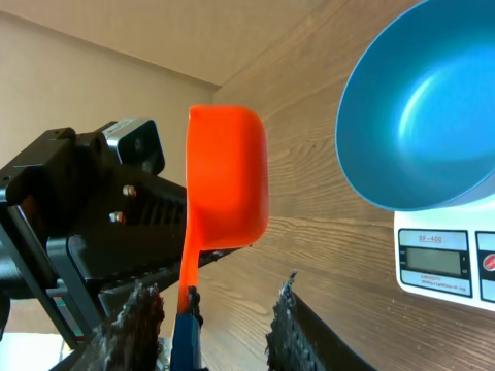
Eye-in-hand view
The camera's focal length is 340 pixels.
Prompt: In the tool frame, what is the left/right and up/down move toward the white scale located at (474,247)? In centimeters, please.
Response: You'd move 20.9 cm right and 9.1 cm down.

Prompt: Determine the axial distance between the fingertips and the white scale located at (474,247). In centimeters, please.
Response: 15.7 cm or so.

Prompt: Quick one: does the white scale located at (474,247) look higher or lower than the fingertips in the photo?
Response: In the photo, the white scale located at (474,247) appears higher than the fingertips.

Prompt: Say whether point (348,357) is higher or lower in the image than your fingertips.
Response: Point (348,357) is lower in the image.

